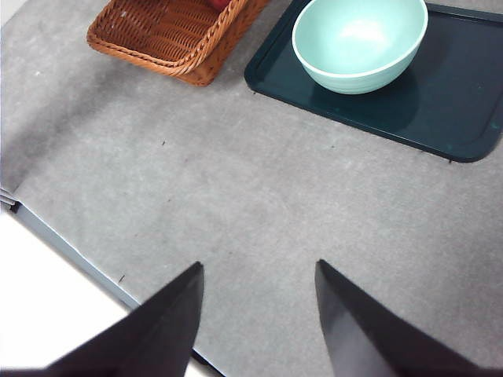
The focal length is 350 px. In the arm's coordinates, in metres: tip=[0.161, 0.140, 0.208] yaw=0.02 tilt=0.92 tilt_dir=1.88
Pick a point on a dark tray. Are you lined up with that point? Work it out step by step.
Dark tray: pixel (441, 109)
Going straight down, the gripper lands at: (339, 334)
Offset right in the picture ≈ 0.113 m
Offset up in the picture ≈ 0.188 m
Picture right, in the arm's axes = (cos(yaw), sin(yaw)) = (cos(0.02), sin(0.02)) = (1.000, 0.020)
Picture up, in the arm's axes = (-sin(yaw), cos(yaw)) = (-0.020, 1.000)
Move = offset right * picture right + offset up * picture up = 0.113 * (1.000, 0.020) + 0.188 * (-0.020, 1.000) = (0.109, 0.190) m
New position = tip + move = (0.161, 0.140) + (0.109, 0.190) = (0.270, 0.330) m
Length of the move = sqrt(0.109^2 + 0.190^2) = 0.219 m
Lined up (within 0.02 m)? 0.219 >= 0.02, so no
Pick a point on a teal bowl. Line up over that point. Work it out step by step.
Teal bowl: pixel (355, 45)
Going straight down, the gripper lands at: (339, 334)
Offset right in the picture ≈ 0.049 m
Offset up in the picture ≈ 0.286 m
Picture right, in the arm's axes = (cos(yaw), sin(yaw)) = (cos(0.02), sin(0.02)) = (1.000, 0.020)
Picture up, in the arm's axes = (-sin(yaw), cos(yaw)) = (-0.020, 1.000)
Move = offset right * picture right + offset up * picture up = 0.049 * (1.000, 0.020) + 0.286 * (-0.020, 1.000) = (0.043, 0.287) m
New position = tip + move = (0.161, 0.140) + (0.043, 0.287) = (0.204, 0.427) m
Length of the move = sqrt(0.043^2 + 0.287^2) = 0.290 m
Lined up to begin with (within 0.02 m)? 0.290 >= 0.02, so no
